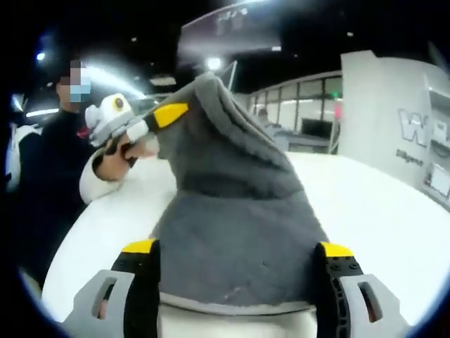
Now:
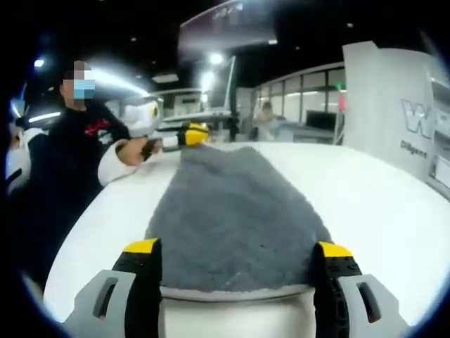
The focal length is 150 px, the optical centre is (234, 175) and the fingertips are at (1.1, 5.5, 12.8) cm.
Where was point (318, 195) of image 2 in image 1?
[317, 203]
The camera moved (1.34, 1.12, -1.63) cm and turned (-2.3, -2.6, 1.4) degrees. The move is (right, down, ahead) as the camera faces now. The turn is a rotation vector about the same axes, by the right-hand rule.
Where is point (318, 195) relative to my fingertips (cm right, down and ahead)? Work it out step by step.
Match in image 1: (317, 203)
Lens distortion: too large to triangulate
Depth by eye ≈ 22.8 cm
Right of the camera ≈ 14.4 cm
Down from the camera ≈ 3.4 cm
Offset = (right, down, depth) - fingertips = (14.4, 3.4, 22.8) - (1.1, 5.5, 12.8) = (13.3, -2.1, 10.0) cm
Would the fingertips close on that exact spot? no
